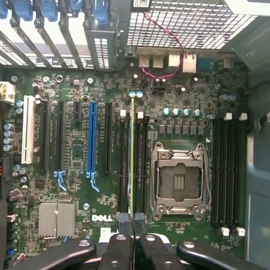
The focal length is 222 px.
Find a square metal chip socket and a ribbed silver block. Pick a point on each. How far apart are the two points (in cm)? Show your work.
Square metal chip socket: pixel (177, 180), depth ~ 29.6 cm
Ribbed silver block: pixel (54, 218), depth ~ 28.5 cm
Gap across the image ~ 16.9 cm
Depth gap = 29.6 - 28.5 = 1.1 cm
Straight-line distance = sqrt(gap across the image**2 + depth gap**2) = sqrt(16.9**2 + 1.1**2) = 16.9 cm
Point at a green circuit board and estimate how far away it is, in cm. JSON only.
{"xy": [75, 152], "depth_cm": 29.5}
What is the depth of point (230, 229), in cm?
28.5
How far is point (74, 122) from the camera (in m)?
0.296
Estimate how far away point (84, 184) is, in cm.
29.4
